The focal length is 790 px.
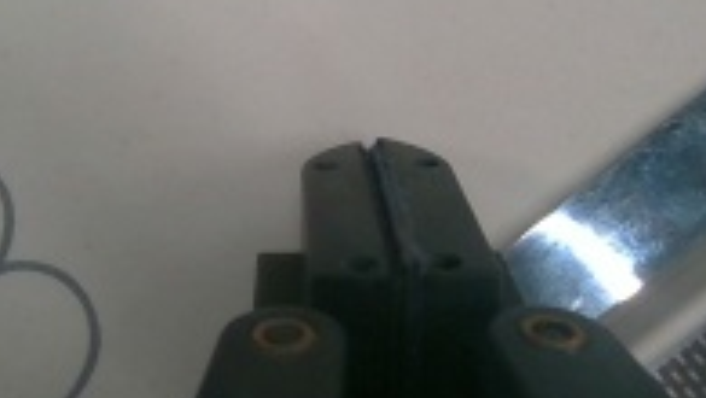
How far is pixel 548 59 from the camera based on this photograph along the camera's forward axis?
0.12m

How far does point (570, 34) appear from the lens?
0.12m

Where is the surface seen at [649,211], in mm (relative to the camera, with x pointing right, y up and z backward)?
(41, -2, -114)

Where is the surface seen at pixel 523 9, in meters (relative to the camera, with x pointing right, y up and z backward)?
(0.025, 0.028, -0.117)

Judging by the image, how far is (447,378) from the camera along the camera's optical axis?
0.258 ft

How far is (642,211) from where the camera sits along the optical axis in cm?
11.4

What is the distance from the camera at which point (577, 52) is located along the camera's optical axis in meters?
0.12

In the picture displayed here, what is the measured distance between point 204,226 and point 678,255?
0.07m

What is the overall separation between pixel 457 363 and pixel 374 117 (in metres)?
0.05

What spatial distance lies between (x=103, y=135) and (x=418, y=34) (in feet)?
0.17

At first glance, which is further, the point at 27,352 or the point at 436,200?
the point at 27,352

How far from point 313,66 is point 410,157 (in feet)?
0.07

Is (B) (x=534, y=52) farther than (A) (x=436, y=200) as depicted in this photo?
Yes

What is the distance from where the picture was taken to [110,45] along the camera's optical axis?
0.12 meters

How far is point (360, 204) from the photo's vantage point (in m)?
0.09

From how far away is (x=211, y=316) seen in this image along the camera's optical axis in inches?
4.58

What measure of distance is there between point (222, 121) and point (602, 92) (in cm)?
5.6

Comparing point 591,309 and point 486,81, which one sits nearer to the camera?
point 591,309

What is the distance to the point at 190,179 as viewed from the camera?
117 millimetres

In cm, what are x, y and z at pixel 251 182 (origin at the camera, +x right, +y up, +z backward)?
(-1.5, 0.3, -11.7)

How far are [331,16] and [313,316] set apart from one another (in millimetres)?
59
